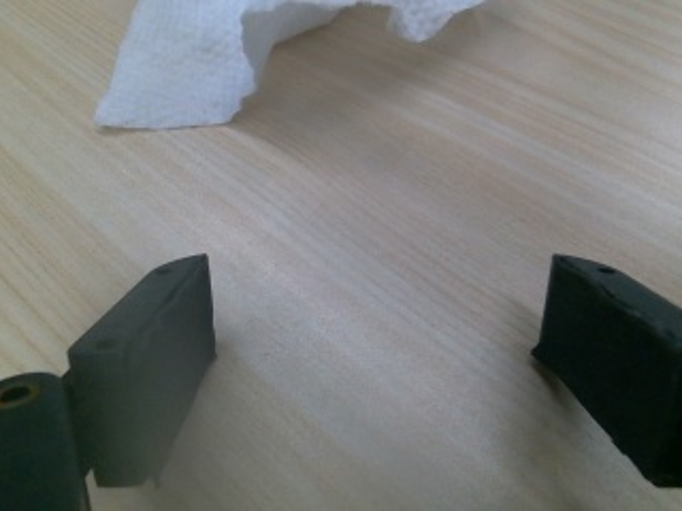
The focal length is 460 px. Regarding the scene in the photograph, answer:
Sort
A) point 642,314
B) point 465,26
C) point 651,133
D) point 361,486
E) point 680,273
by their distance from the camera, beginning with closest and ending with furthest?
point 642,314 → point 361,486 → point 680,273 → point 651,133 → point 465,26

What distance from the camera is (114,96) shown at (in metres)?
0.143

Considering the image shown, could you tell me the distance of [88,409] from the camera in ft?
0.198

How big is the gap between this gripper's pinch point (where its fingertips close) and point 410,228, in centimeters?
1.8

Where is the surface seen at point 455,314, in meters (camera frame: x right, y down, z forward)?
(0.027, 0.014, 0.108)

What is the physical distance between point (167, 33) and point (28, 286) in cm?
9.7

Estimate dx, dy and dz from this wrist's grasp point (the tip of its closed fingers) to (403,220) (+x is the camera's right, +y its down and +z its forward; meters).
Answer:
(0.008, -0.015, 0.008)

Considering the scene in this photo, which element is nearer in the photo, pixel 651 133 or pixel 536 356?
pixel 536 356

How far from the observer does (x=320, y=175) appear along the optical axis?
0.128 m

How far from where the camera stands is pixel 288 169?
0.129m

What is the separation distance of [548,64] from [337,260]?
0.328 feet

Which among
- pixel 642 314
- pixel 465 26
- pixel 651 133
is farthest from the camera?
pixel 465 26

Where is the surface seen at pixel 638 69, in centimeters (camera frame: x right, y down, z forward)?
(9.6, -6.0, 14.9)

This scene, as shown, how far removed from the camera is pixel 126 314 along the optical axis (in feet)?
0.221

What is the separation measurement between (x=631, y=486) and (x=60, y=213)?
0.146 metres

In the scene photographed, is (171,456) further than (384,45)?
No

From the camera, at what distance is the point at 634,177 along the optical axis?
127mm

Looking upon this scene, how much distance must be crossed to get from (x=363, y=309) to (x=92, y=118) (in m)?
0.102

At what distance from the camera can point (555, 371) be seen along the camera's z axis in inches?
3.82

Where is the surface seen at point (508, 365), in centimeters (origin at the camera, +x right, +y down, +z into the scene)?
(3.7, 2.4, 10.2)

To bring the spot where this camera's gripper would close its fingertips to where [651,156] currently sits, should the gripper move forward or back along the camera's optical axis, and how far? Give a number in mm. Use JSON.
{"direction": "forward", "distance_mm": 19}

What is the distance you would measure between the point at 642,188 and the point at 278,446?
0.115 meters

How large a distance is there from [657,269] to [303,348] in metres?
0.089

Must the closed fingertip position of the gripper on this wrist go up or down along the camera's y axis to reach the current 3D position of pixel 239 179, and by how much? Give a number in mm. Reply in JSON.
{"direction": "up", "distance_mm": 27}

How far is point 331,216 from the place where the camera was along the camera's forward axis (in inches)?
4.77

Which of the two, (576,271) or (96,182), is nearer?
(576,271)

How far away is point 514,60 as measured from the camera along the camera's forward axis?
15.1 cm
